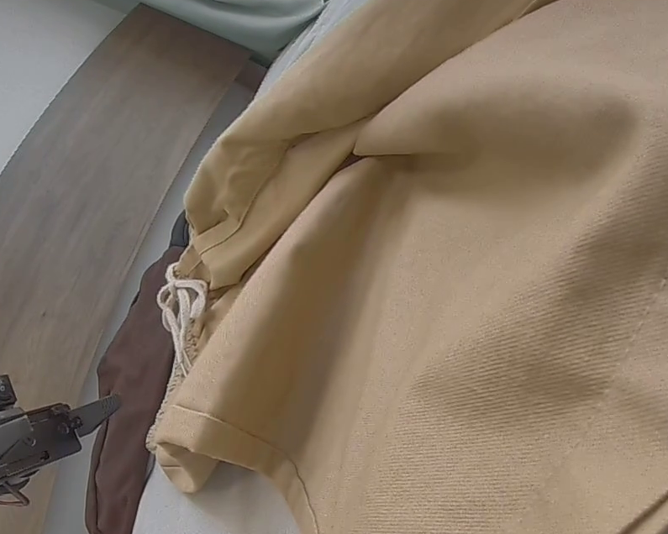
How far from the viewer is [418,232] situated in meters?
0.15

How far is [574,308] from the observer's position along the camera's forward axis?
72 millimetres

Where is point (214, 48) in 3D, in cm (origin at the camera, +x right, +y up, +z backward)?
(-37.0, 68.6, -134.7)

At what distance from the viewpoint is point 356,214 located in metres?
0.18

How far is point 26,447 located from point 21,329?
2.225 feet

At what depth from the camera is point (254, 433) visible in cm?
14.4

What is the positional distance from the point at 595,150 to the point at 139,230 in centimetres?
110.1

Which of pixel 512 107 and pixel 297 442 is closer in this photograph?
pixel 512 107

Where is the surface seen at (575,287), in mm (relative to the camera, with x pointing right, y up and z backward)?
(43, -2, -73)

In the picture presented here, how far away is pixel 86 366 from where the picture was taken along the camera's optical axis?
2.883ft

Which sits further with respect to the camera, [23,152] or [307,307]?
[23,152]

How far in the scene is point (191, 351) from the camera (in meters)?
0.35

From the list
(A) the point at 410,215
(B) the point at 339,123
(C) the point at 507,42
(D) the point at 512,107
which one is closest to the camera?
(D) the point at 512,107

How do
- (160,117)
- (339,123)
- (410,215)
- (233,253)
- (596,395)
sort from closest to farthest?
(596,395) → (410,215) → (339,123) → (233,253) → (160,117)

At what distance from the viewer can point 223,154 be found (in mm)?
244

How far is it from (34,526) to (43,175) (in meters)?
0.79

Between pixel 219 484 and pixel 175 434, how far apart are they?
96 mm

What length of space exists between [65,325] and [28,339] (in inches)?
3.45

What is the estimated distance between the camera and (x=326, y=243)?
0.554 feet

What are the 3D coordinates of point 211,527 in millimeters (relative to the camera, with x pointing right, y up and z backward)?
(-70, -134, -203)

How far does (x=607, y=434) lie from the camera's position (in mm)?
61

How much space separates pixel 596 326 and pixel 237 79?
1458 millimetres

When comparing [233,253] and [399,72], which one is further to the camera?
[233,253]
